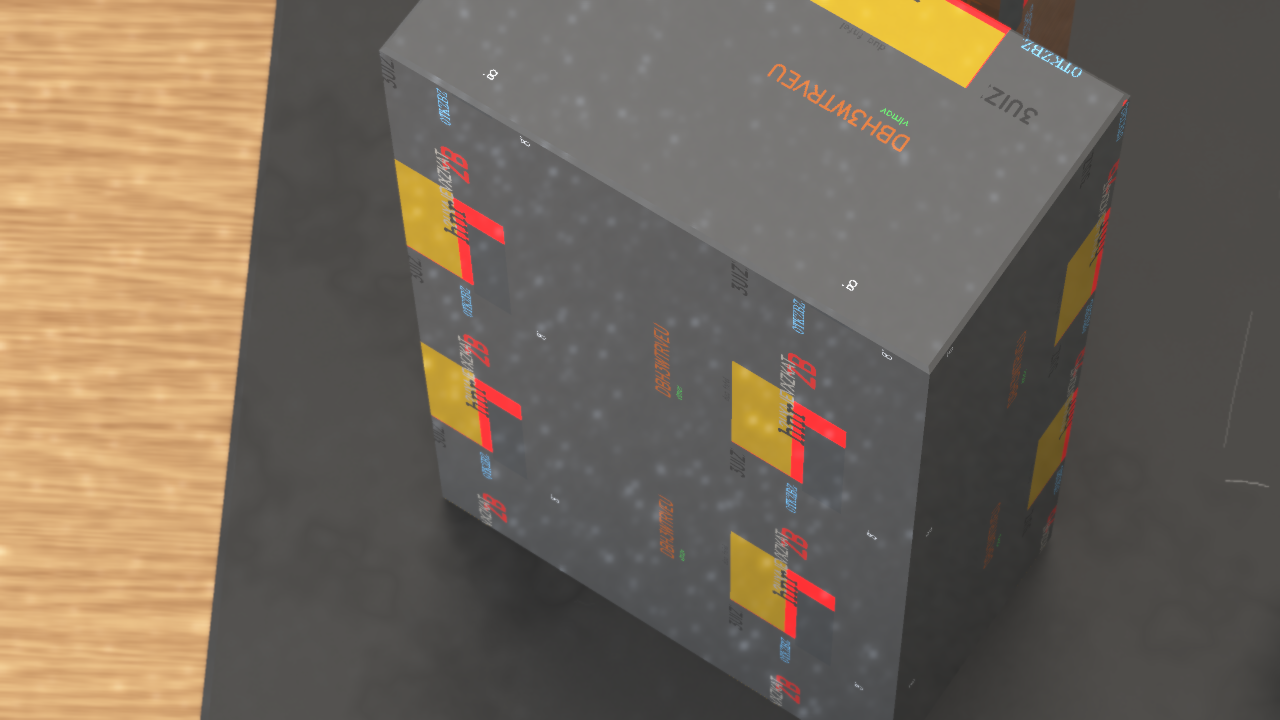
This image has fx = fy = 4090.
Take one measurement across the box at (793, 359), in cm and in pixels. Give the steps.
True size ≈ 12.1 cm
Edges: (423, 359), (1082, 359)
Apparent size = 1082 - 423 = 659 px
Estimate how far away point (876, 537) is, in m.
0.69
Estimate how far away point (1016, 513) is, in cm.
75.6
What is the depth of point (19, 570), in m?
1.70
